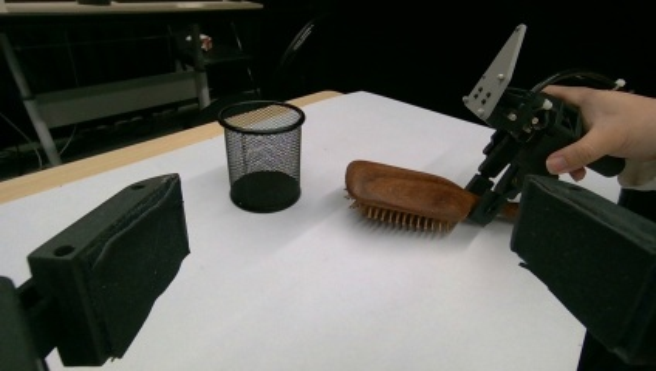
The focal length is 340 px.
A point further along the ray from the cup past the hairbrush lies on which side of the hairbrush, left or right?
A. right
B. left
A
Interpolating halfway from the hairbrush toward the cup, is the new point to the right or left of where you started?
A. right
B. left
B
